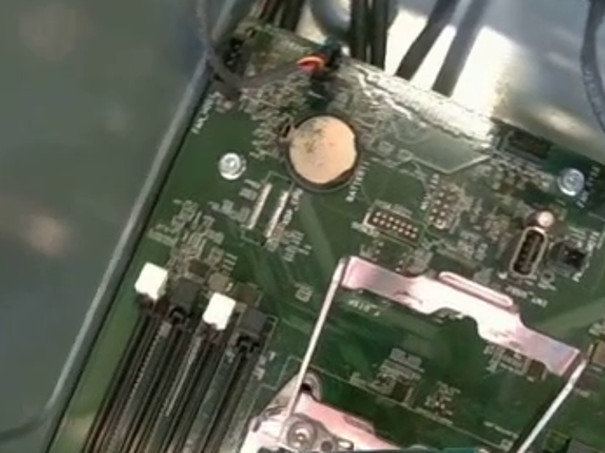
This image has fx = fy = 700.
The cover at pixel [445, 297] has a depth from the camera of 20.1 cm.
From the viewpoint of this photo, the spot at [16, 196] is 14.3 cm away.
Of the spot at [142, 28] and the spot at [551, 101], the camera is farther from the spot at [551, 101].
In this image, the depth of the spot at [373, 311] is roughly 20.3 cm.
The direct distance between the spot at [16, 196] and the cover at pixel [445, 297] works out to 11.8 cm.
The scene depth at the spot at [407, 117] is 21.0 cm.
The scene depth at the spot at [157, 276] is 19.1 cm.
By my estimate, the spot at [220, 100] is 21.5 cm from the camera.
